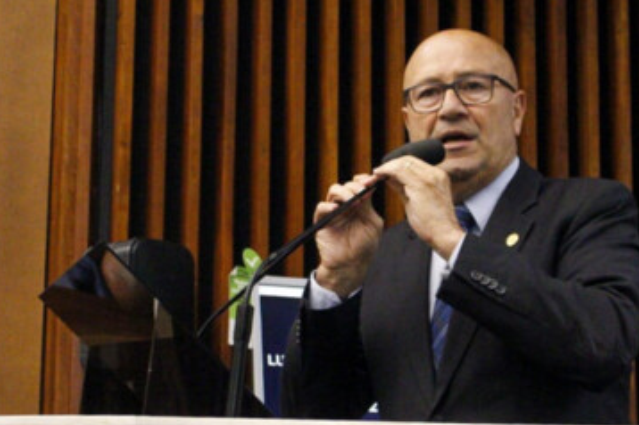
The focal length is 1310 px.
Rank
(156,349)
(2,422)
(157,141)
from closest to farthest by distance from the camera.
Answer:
(2,422) < (156,349) < (157,141)

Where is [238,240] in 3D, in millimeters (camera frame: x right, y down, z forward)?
(-208, 71, 3350)

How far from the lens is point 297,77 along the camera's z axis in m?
3.40

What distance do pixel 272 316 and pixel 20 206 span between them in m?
0.77

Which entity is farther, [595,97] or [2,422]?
[595,97]

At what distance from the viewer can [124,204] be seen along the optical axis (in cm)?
315

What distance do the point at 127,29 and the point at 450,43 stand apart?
4.59ft

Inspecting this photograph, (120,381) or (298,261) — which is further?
(298,261)

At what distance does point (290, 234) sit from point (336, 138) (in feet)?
0.93

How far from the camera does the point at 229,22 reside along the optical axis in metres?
3.36

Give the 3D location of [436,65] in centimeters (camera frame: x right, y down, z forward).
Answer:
(18, -23, 202)

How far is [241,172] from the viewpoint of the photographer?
3384 mm

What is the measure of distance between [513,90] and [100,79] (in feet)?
4.78

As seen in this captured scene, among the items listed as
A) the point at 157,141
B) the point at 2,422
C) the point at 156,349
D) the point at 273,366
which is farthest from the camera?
the point at 157,141

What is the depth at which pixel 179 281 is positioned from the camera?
2.06m

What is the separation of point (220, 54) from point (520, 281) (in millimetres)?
1948

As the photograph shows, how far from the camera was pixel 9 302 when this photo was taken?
3.10 m

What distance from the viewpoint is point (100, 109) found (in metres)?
3.20

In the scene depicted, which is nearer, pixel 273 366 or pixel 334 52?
pixel 273 366

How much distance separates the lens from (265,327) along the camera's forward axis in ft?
8.93

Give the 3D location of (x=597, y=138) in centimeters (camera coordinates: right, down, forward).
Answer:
(77, -21, 363)

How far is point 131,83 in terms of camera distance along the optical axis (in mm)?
3204

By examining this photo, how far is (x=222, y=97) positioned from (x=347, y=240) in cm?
168
